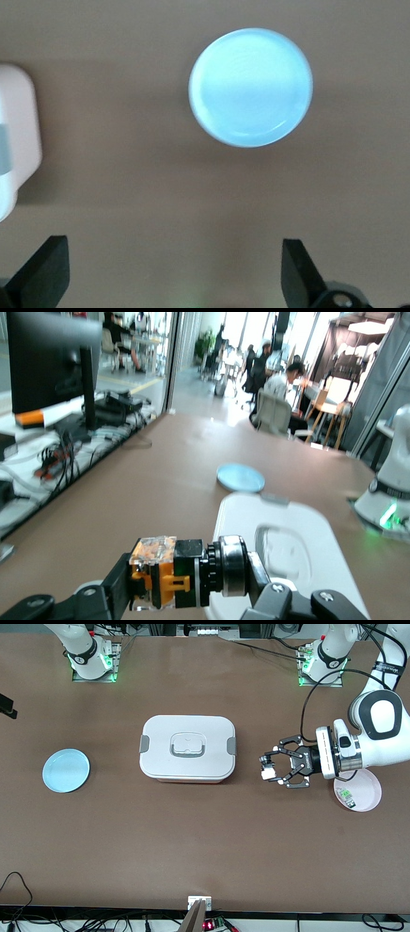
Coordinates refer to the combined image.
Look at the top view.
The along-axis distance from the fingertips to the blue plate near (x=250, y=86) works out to 41.7 cm.
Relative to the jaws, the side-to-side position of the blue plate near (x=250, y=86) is 9.0 cm to the right.
